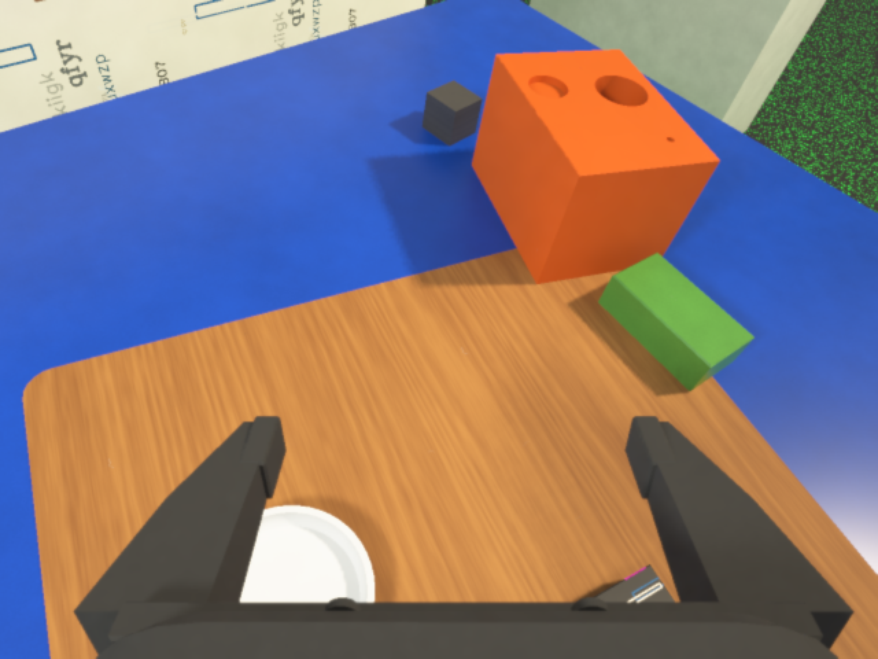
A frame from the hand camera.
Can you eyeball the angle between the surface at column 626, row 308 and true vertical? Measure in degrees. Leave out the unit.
0
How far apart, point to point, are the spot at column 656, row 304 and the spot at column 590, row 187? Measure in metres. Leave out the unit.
0.067
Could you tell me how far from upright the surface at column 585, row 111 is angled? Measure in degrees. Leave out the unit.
90
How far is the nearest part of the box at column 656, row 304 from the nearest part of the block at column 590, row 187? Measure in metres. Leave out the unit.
0.009
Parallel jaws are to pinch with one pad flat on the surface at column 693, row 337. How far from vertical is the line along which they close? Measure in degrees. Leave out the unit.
1
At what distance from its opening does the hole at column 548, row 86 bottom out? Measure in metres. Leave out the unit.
0.004
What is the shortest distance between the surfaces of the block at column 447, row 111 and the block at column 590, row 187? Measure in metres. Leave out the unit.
0.022
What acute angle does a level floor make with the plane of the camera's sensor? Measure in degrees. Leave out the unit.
39
